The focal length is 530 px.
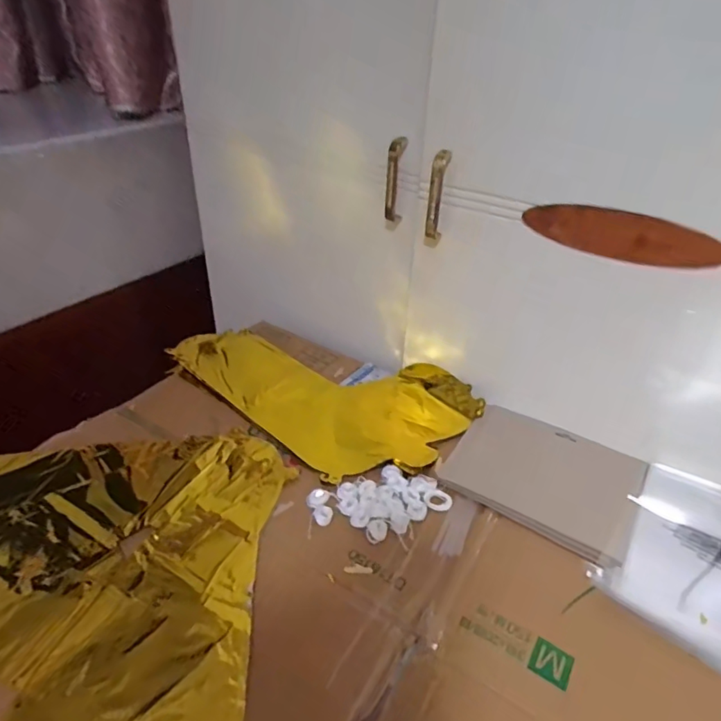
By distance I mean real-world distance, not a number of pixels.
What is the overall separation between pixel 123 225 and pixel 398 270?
2.617ft

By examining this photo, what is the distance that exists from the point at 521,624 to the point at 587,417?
28.9 cm

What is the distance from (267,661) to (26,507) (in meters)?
0.312

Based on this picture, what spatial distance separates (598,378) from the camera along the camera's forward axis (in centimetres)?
66.1

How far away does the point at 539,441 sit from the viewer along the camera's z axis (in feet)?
2.199

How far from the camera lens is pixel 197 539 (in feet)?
1.737

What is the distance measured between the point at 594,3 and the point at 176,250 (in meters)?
1.134

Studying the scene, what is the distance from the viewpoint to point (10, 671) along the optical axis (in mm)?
444

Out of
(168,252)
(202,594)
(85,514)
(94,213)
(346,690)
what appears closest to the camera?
(346,690)

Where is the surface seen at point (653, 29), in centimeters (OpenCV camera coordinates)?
(34.6, -39.1, 62.3)

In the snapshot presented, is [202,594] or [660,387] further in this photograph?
[660,387]

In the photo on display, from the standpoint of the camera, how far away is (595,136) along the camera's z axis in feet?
2.188

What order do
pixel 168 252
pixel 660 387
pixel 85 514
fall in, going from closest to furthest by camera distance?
pixel 85 514, pixel 660 387, pixel 168 252

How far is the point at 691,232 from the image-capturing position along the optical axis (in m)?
0.508

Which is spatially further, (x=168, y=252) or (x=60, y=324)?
(x=168, y=252)

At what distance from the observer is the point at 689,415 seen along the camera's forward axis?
0.616 m

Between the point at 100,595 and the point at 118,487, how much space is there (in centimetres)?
12.2

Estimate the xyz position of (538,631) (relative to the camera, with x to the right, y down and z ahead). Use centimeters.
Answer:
(16.1, 24.5, 47.8)

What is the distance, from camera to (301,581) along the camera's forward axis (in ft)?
1.646

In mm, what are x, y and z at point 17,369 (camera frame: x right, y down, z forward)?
(-571, 16, 879)

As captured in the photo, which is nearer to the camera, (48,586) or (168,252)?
(48,586)

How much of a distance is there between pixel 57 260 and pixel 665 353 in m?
1.102

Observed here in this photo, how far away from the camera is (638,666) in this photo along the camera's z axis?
454 mm
